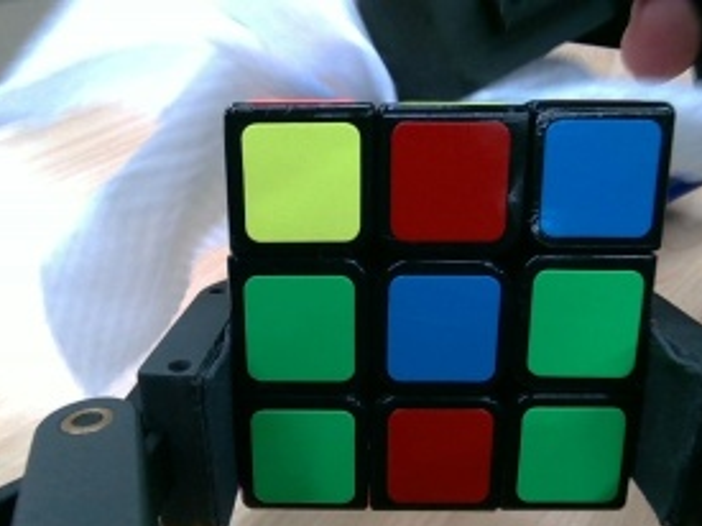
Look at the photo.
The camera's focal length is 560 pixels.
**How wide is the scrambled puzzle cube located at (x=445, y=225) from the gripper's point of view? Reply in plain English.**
Something like 0.06 m.

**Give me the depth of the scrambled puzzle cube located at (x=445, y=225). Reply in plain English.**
Roughly 0.08 m from the viewpoint.

